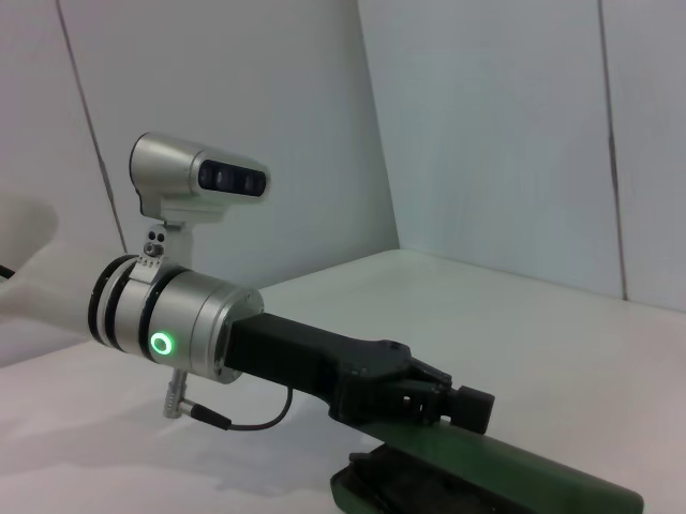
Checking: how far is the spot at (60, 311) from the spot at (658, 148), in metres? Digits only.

0.457

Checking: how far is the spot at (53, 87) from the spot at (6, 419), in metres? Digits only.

0.358

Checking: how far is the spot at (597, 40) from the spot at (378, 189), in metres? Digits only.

0.447

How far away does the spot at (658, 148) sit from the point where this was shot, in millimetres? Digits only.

527

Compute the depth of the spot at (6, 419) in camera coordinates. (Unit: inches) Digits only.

23.3

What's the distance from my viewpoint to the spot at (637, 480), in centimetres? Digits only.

35.9

